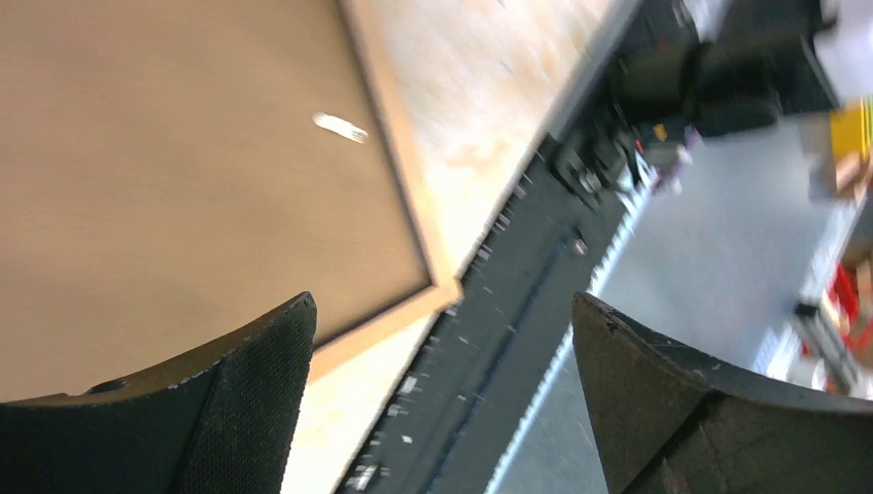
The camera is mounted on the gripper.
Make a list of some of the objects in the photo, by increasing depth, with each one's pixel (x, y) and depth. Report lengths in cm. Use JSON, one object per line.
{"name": "wooden tray", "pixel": [173, 174], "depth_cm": 21.1}
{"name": "small white object", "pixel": [336, 125], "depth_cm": 25.1}
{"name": "small white object", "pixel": [807, 372], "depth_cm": 65.2}

